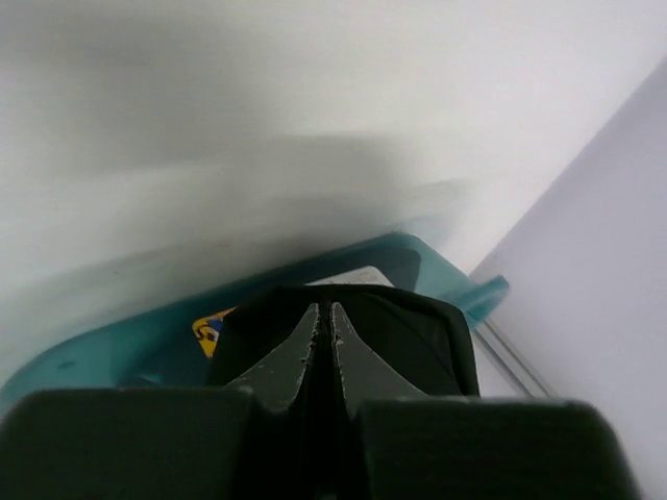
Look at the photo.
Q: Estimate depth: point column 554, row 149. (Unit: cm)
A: approx. 40.9 cm
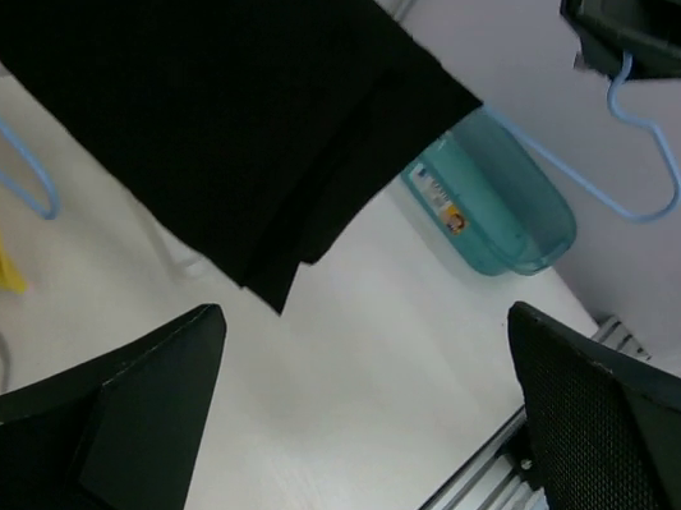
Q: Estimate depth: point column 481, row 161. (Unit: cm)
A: approx. 94.6 cm
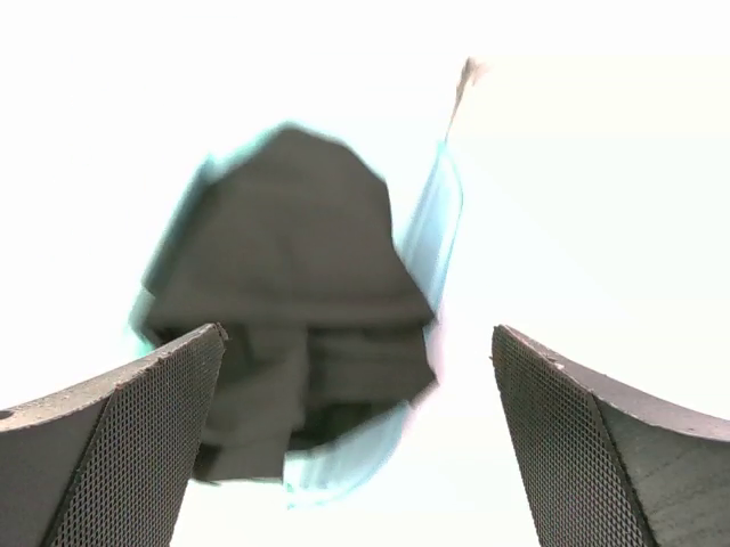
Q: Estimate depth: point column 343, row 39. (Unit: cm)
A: approx. 50.8 cm
